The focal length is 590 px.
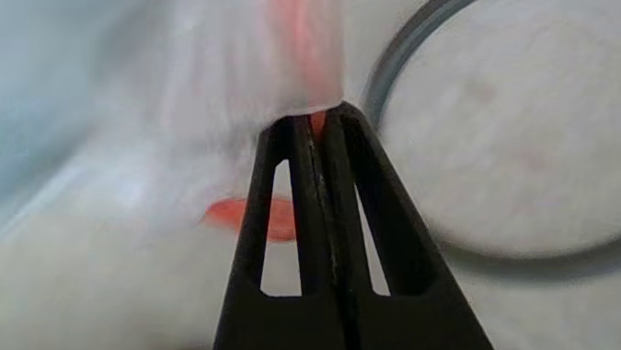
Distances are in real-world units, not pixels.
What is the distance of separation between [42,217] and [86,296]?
0.303 ft

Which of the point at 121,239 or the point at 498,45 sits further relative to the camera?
the point at 121,239

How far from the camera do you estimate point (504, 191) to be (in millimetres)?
453

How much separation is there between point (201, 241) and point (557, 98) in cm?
29.5

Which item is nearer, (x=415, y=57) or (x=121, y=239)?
(x=415, y=57)

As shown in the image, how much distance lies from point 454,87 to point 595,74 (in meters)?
0.09

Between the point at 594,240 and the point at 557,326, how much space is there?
93mm

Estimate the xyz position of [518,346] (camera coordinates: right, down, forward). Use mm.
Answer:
(177, 148, 538)

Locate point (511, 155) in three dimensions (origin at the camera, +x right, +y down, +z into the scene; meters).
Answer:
(0.142, -0.015, 0.436)

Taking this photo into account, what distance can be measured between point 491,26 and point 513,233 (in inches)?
6.72

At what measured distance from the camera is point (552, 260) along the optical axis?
0.48m

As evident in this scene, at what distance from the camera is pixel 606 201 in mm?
453

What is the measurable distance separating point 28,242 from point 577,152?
0.45 metres

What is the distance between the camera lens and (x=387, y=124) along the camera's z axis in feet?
1.41

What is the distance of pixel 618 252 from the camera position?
0.47 metres

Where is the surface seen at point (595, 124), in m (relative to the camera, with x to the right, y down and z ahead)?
(0.194, -0.035, 0.420)

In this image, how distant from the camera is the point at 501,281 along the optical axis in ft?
1.61

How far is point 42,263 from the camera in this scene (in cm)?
52.3

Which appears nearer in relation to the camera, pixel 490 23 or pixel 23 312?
pixel 490 23

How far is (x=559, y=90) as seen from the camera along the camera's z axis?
0.41 meters

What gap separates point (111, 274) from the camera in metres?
0.53
